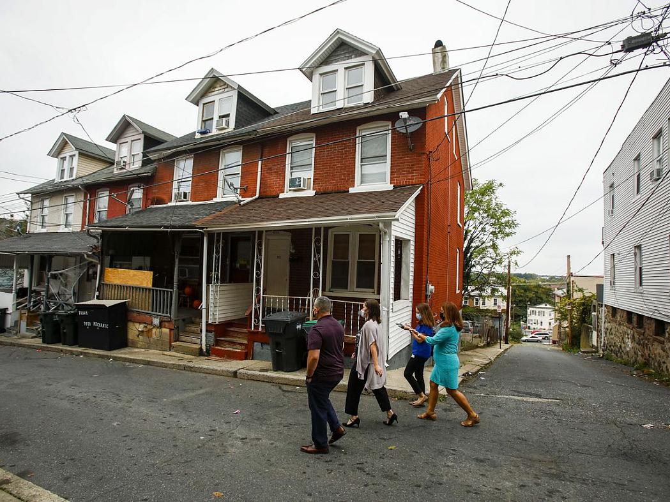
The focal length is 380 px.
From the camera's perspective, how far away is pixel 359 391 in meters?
5.24

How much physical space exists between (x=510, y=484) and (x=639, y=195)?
14.8 meters

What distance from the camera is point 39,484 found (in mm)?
3674

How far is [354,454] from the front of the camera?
14.2ft

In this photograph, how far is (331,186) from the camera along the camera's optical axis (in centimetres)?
1066

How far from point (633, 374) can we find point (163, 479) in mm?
13066

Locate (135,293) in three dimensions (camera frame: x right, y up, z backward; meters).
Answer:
(-6.04, -1.29, -11.57)

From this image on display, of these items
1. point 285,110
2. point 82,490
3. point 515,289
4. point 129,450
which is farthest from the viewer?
point 515,289

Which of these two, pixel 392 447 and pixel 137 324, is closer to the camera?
pixel 392 447

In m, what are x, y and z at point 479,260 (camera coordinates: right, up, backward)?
(10.47, -0.67, -27.39)

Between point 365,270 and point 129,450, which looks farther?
point 365,270

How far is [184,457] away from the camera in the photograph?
4237mm

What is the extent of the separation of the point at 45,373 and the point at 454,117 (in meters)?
14.1

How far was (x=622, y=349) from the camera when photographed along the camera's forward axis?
15.8 metres

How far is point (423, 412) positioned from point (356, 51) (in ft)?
32.0

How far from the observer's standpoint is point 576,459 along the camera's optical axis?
4259 mm

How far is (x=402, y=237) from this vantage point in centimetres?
873

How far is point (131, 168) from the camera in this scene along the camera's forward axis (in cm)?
1610

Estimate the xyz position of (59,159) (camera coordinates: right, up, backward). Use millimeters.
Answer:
(-13857, 4612, -19196)

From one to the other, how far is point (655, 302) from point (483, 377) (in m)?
7.24

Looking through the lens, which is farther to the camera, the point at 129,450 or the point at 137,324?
the point at 137,324

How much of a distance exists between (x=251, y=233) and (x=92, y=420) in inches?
268

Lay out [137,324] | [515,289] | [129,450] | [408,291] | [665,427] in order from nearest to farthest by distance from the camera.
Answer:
[129,450], [665,427], [408,291], [137,324], [515,289]
